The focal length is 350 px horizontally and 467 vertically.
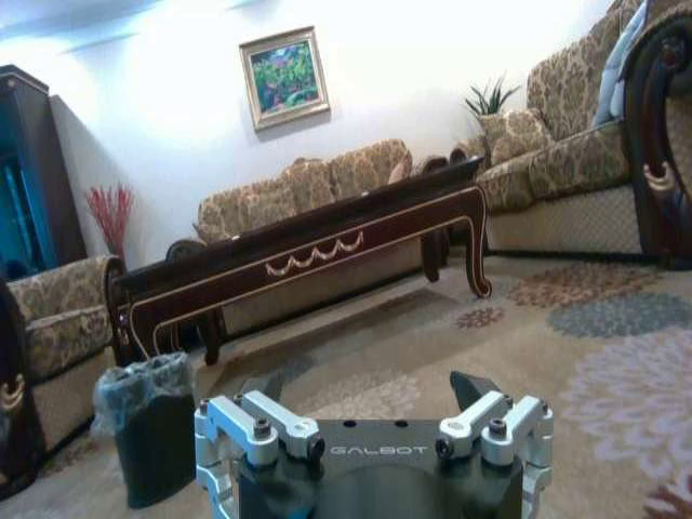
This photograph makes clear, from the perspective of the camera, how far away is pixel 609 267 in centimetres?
149.4

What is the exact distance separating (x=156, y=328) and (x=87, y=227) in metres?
2.512

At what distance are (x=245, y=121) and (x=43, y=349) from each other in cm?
242.7

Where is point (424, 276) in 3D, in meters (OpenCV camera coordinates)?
(0.562, 0.064, 2.618)

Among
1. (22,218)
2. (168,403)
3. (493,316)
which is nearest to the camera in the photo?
(168,403)

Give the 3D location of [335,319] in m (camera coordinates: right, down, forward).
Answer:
(-0.085, 0.264, 2.263)

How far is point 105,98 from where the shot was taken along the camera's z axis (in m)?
3.326

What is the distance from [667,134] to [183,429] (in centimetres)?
174.2

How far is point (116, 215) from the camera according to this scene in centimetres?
324.2

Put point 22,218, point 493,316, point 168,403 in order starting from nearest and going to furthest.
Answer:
point 168,403 → point 493,316 → point 22,218

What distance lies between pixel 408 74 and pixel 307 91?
3.472ft

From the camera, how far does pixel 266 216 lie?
9.807 ft

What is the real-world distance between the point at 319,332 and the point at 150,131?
2516 millimetres

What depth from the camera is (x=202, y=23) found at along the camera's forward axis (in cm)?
341.2

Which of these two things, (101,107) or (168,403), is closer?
(168,403)

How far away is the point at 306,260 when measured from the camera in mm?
1582

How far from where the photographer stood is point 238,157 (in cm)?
348.1

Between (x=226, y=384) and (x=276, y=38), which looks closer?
(x=226, y=384)

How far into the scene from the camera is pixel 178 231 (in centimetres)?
339.3

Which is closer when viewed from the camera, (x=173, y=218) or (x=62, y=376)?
(x=62, y=376)

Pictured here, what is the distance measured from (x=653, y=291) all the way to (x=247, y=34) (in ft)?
11.642

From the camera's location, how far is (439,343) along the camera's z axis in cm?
134.0

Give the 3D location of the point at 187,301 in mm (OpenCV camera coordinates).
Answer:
(-703, 119, 1524)
